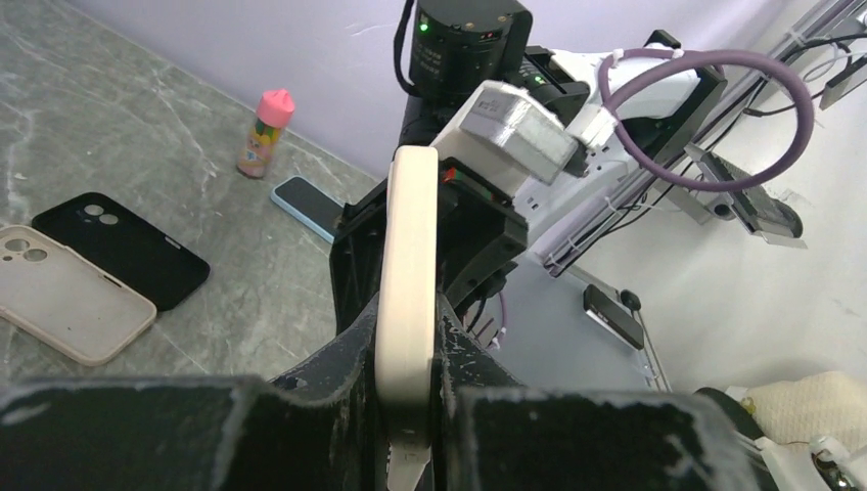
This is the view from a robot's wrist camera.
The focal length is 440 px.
Estimate the actual length of the black case at (x=128, y=248).
(A) 11.1 centimeters
(B) 15.7 centimeters
(C) 7.8 centimeters
B
Need depth of the phone at (x=297, y=194) from the camera.
(A) 64.2 centimeters
(B) 558.4 centimeters
(C) 271.5 centimeters
(D) 132.0 centimeters
A
